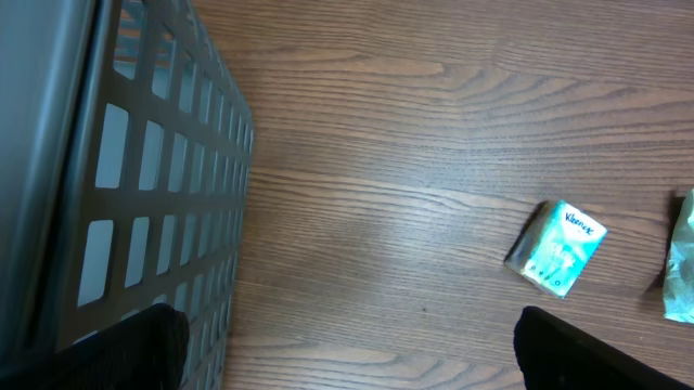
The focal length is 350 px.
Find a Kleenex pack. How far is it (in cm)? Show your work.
Location: (560, 242)
Edges: (533, 282), (580, 211)
Size in pixels = sqrt((580 - 533)**2 + (282 - 211)**2) = 85 px
Physical size ~ 7.5 cm
Depth = focal length * physical size / size in pixels = 350 * 7.5 / 85 = 30.9 cm
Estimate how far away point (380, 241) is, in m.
0.339
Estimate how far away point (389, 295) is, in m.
0.338
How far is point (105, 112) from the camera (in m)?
0.101
